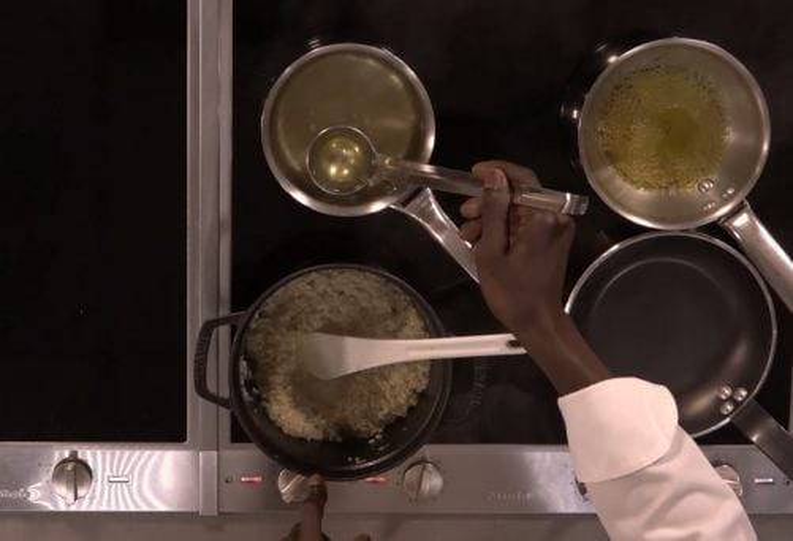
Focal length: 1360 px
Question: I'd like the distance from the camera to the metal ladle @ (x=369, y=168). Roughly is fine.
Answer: 1.3 m

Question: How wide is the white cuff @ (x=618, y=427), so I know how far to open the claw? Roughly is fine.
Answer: 0.1 m

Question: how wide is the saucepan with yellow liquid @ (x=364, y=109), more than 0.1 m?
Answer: yes

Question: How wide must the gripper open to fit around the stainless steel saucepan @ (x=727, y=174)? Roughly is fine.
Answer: 0.2 m

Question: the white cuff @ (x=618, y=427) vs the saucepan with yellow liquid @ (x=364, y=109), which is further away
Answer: the saucepan with yellow liquid

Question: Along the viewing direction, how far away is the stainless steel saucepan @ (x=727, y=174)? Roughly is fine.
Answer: 1.3 m

